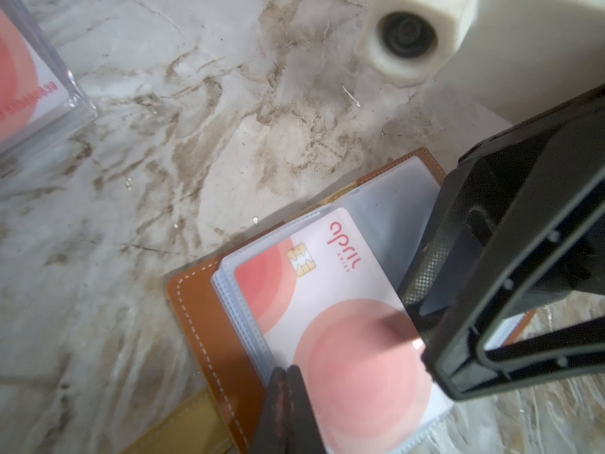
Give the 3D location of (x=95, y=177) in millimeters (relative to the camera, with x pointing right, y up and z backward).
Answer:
(-91, 20, -107)

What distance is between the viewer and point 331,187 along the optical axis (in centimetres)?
14.6

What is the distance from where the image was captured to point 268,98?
15.4cm

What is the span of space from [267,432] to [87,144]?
0.130 meters

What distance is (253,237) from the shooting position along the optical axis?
0.121 meters

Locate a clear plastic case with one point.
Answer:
(56, 78)

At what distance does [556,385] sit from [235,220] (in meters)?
0.196

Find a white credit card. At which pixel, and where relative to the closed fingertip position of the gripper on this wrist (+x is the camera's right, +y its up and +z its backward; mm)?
(339, 299), offset (22, 27, -12)

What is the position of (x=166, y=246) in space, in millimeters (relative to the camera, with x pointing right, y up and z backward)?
(-59, -8, -107)

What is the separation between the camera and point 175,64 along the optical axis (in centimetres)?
14.1

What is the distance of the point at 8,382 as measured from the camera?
76 mm

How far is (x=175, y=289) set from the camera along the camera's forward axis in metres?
0.098

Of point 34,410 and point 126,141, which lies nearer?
point 34,410

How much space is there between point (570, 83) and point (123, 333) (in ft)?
0.588

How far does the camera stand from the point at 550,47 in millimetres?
88

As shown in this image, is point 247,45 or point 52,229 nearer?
point 52,229

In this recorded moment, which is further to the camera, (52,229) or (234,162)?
(234,162)

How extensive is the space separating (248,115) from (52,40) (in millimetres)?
100

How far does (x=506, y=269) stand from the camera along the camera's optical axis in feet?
0.233
